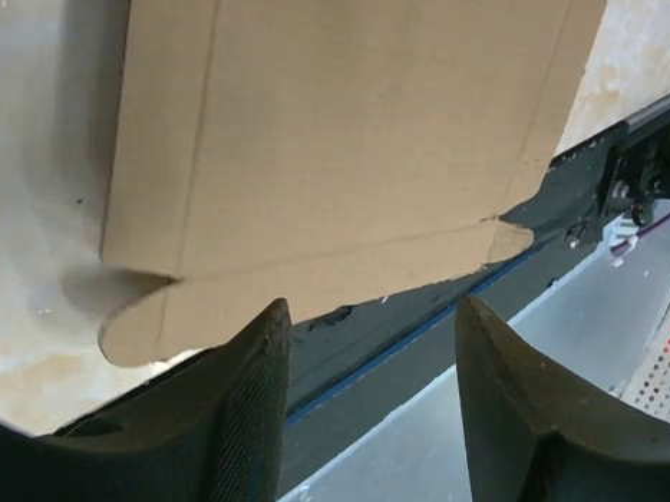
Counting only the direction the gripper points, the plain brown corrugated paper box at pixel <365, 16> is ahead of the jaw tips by 10.1cm.
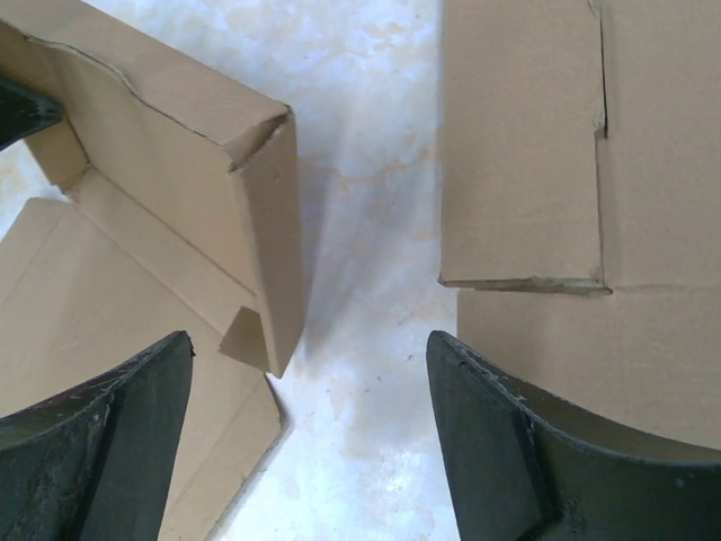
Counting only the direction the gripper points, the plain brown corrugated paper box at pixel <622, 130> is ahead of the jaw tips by 8.0cm.
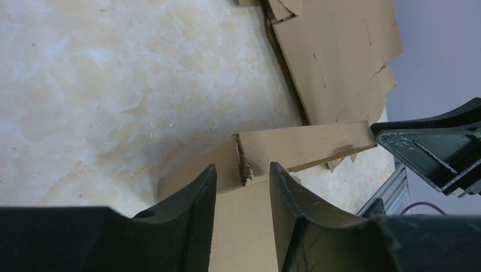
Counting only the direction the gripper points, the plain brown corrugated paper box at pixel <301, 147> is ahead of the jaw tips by 3.7cm.
